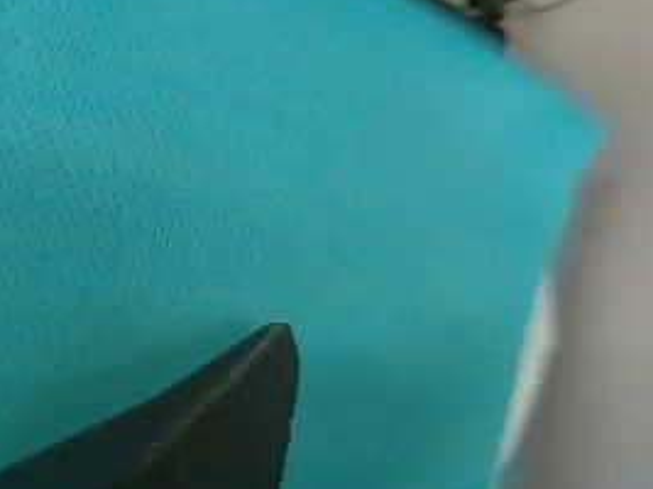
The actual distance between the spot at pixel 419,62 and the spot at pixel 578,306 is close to 110 millimeters.
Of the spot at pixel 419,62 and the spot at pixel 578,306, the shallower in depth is the spot at pixel 419,62.
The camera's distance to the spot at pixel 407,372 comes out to 197 millimeters.
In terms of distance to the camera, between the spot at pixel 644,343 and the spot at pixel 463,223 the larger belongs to the spot at pixel 644,343.
